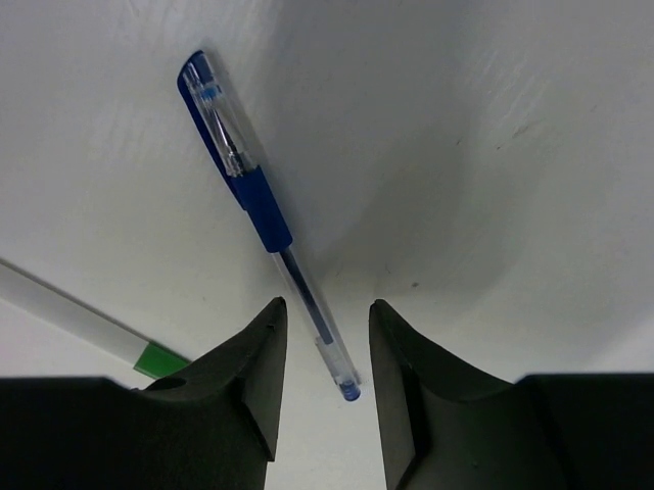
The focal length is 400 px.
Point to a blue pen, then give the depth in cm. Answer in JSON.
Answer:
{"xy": [246, 174], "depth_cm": 12.7}

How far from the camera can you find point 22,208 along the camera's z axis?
14.8 cm

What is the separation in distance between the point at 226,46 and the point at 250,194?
0.043 metres

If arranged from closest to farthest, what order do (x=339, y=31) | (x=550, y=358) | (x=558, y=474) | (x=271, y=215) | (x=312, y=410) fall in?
(x=558, y=474), (x=339, y=31), (x=271, y=215), (x=550, y=358), (x=312, y=410)

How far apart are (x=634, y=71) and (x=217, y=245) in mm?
139

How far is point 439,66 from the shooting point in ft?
0.364

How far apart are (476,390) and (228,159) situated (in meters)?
0.096

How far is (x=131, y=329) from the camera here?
0.176m

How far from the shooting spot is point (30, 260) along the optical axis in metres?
0.161

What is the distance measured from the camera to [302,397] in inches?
7.47

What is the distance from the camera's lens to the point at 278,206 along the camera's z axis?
136 mm

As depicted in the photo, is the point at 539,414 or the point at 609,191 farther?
the point at 609,191

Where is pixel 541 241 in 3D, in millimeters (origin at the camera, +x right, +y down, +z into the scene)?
(70, -3, 136)

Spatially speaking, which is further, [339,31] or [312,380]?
[312,380]

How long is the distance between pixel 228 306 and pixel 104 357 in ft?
0.241

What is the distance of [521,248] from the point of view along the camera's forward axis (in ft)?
0.453

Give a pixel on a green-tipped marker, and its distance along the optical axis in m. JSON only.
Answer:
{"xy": [83, 327], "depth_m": 0.174}

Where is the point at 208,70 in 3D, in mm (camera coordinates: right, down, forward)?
(-36, -51, 114)

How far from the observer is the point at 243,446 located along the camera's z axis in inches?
3.01
